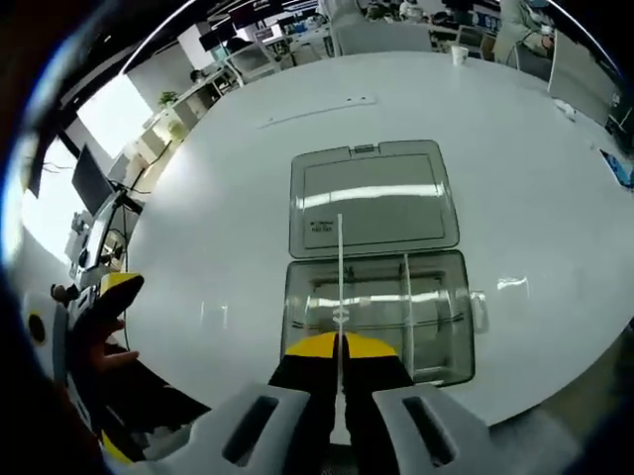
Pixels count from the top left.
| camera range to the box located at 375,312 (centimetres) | 19.6 |
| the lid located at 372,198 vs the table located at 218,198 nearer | lid |
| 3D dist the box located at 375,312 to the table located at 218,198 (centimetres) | 33.6 |
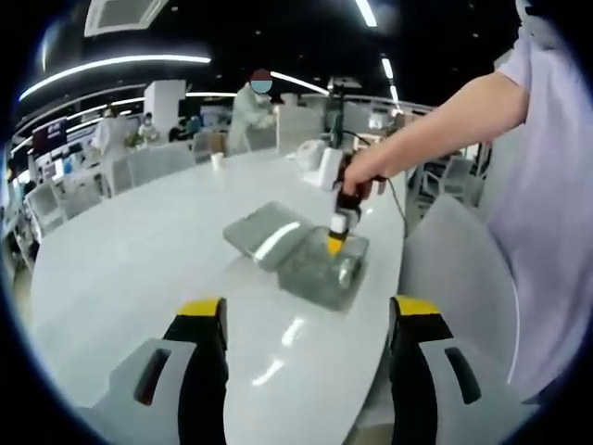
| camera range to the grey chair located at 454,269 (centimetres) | 24.2 |
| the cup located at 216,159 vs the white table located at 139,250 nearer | white table |
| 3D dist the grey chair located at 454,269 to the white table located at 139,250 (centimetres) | 66.8 |
